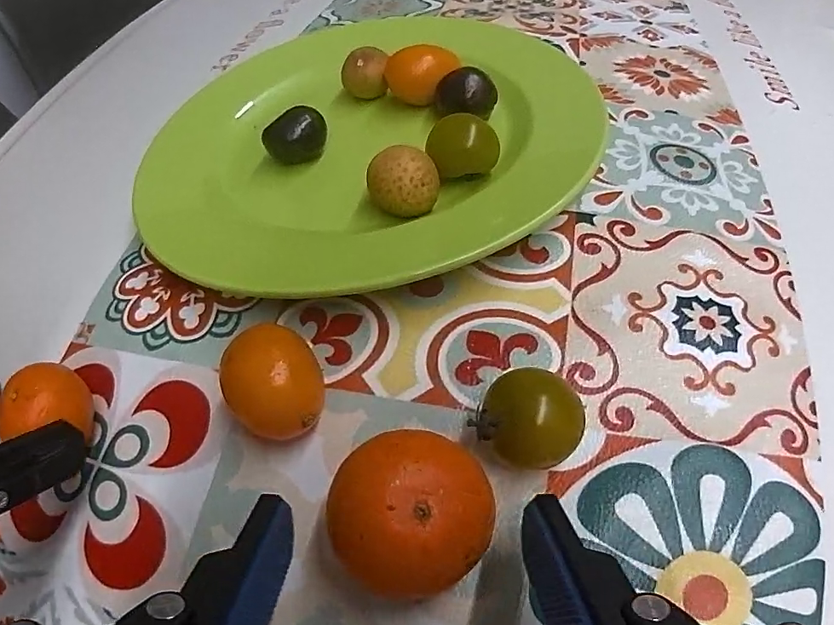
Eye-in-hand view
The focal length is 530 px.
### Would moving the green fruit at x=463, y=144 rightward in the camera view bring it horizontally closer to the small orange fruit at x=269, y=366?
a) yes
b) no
b

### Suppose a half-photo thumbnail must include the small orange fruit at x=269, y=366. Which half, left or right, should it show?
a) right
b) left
b

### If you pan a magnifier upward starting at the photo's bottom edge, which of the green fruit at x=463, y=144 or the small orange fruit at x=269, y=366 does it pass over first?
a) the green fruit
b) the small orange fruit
b

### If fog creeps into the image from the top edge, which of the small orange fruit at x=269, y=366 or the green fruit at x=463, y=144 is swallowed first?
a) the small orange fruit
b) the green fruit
b

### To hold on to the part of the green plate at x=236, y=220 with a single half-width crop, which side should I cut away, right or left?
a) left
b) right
b

